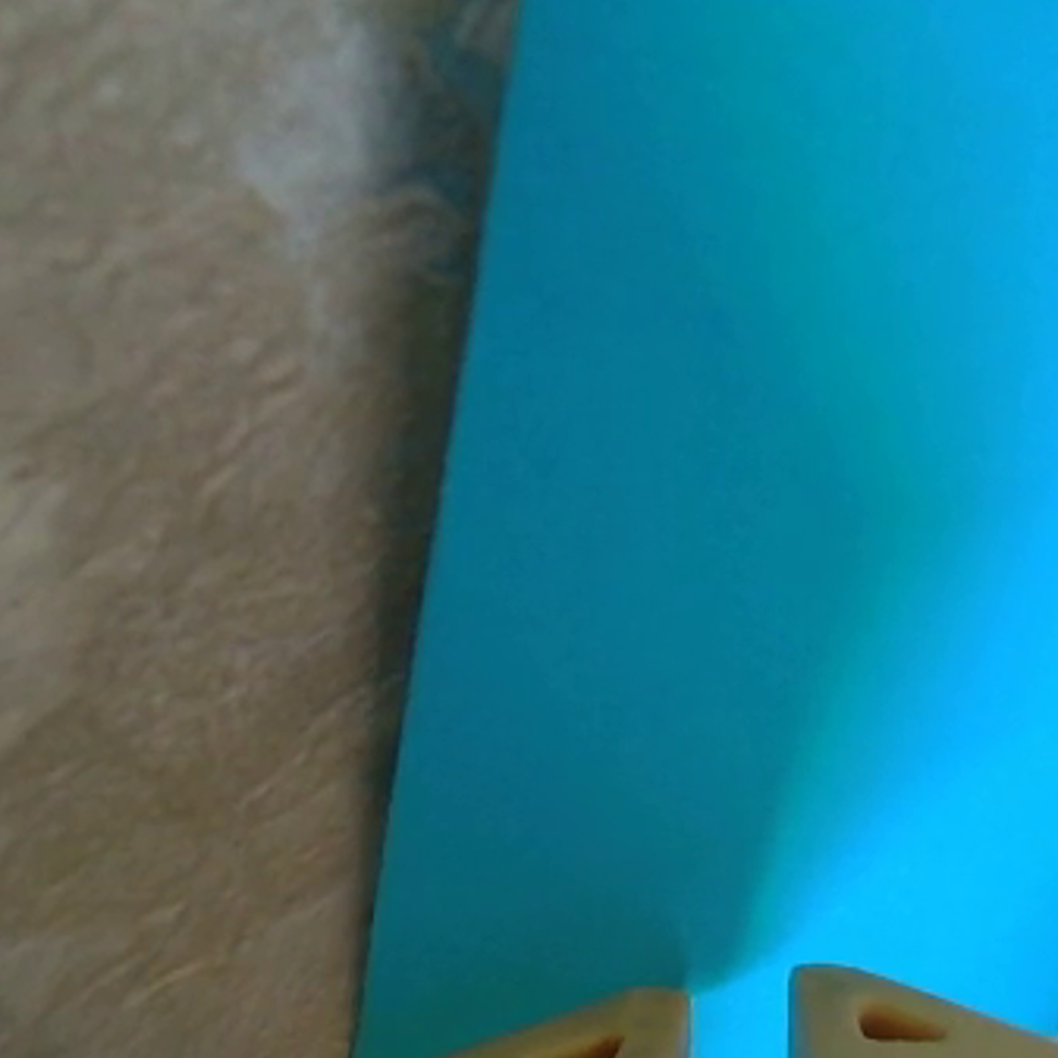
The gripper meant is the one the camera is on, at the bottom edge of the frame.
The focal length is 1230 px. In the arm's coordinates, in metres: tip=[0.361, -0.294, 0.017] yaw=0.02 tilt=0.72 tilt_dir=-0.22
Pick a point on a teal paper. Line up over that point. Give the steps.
Teal paper: pixel (981, 221)
Going straight down, the gripper lands at: (713, 1012)
Gap right in the image ~ 0.019 m
Gap up in the image ~ 0.059 m
Image right, in the arm's axes = (cos(yaw), sin(yaw)) = (cos(0.02), sin(0.02)) = (1.000, 0.020)
Image up, in the arm's axes = (-sin(yaw), cos(yaw)) = (-0.020, 1.000)
Move = gap right * image right + gap up * image up = 0.019 * (1.000, 0.020) + 0.059 * (-0.020, 1.000) = (0.018, 0.059) m
Target = tip + move = (0.361, -0.294) + (0.018, 0.059) = (0.379, -0.235) m
Distance to move = sqrt(0.018**2 + 0.059**2) = 0.062 m
Lined up already (within 0.02 m)? 0.062 >= 0.02, so no
